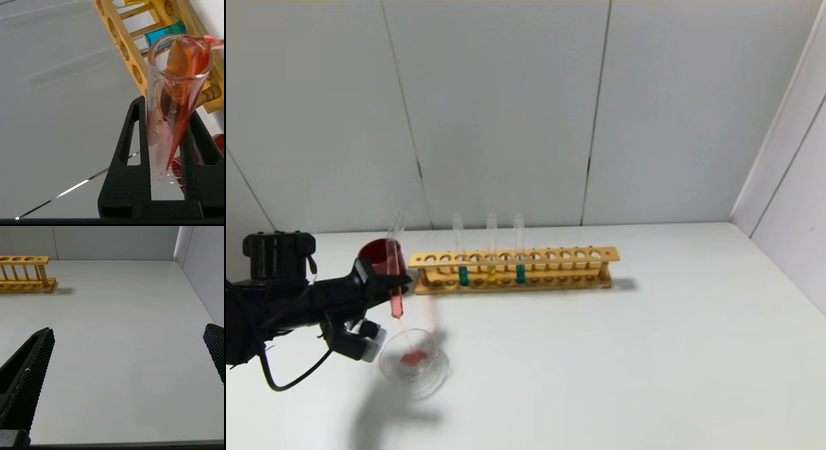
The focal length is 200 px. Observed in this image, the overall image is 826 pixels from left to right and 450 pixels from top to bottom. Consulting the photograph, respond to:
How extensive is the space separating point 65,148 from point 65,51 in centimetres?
19.9

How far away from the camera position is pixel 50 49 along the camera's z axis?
43.8 cm

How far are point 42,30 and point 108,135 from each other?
0.261 meters

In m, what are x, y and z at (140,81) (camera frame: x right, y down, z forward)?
(0.032, -0.033, 0.215)

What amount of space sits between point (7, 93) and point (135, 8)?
304 millimetres

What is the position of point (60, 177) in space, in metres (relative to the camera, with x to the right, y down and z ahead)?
(-0.095, 0.123, 0.399)

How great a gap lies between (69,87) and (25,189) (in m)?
0.208

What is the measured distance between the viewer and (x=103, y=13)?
0.729ft

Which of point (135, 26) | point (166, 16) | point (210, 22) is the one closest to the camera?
point (210, 22)

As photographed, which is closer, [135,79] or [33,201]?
[135,79]

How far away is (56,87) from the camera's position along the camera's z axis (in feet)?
1.398

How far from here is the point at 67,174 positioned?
15.73 inches

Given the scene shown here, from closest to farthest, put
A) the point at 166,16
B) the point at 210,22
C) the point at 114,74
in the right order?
the point at 210,22, the point at 166,16, the point at 114,74

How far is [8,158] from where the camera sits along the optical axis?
1.338ft

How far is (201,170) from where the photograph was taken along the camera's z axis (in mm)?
74

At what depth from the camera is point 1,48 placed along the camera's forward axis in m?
0.440

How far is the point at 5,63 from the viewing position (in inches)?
17.13

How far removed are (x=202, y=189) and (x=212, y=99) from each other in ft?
0.544

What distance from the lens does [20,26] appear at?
0.446 m

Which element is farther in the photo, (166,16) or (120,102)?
(120,102)

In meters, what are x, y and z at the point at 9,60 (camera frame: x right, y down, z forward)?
(-0.201, -0.104, 0.436)

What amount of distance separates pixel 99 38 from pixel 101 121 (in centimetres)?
18.1
